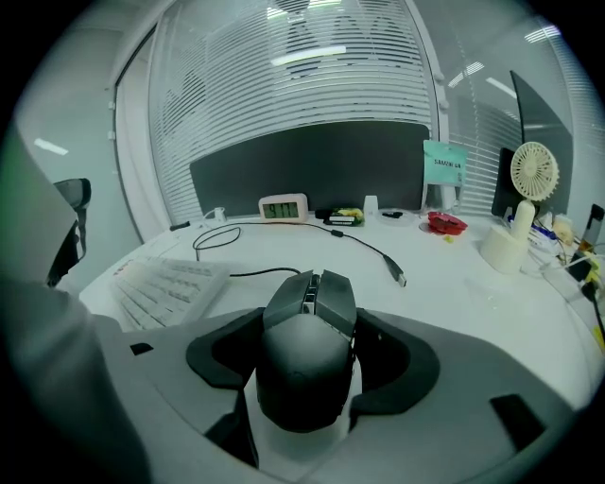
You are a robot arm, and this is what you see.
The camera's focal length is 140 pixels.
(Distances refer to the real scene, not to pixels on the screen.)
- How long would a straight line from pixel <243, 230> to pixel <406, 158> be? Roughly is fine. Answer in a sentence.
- A straight line from pixel <243, 230> to pixel <406, 158> would be 0.49 m long.
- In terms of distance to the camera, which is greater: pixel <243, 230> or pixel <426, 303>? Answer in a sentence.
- Comparing pixel <243, 230> with pixel <426, 303>, the object at greater depth is pixel <243, 230>.
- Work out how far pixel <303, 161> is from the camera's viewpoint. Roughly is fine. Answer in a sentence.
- The estimated depth of pixel <303, 161> from the camera is 0.36 m.
